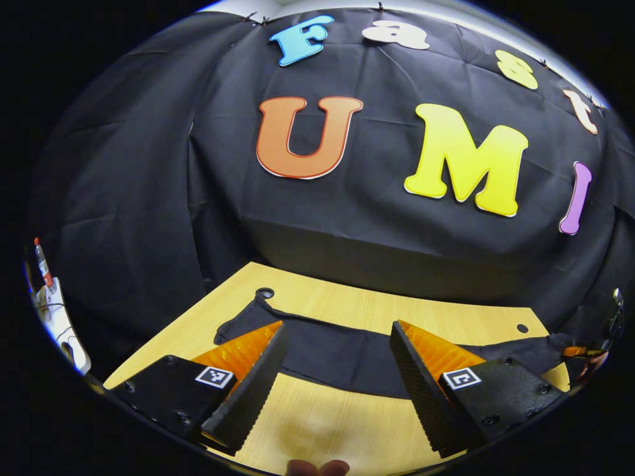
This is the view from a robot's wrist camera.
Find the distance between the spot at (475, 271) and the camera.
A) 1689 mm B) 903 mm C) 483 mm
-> C)
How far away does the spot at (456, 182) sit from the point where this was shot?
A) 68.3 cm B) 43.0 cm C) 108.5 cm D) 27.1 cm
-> B)
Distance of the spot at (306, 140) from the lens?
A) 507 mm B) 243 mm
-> A)
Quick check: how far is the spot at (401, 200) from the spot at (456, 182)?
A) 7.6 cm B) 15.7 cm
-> B)
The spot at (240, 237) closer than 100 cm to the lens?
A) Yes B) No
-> A)
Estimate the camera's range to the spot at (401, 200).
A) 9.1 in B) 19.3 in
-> B)
